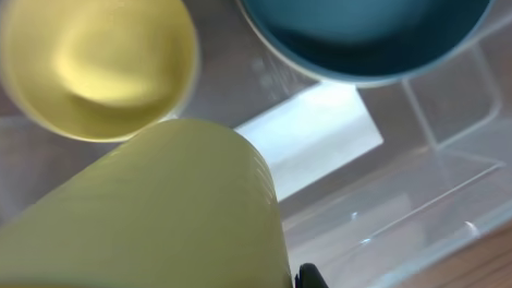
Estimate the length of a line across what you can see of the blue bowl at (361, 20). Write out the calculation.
Actual span ≈ 14.1 cm
Edge pixels: (250, 21), (480, 21)
Span in pixels = 480 - 250 = 230 px
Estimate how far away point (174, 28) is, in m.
0.256
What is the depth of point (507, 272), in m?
0.331
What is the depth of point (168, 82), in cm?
27.0
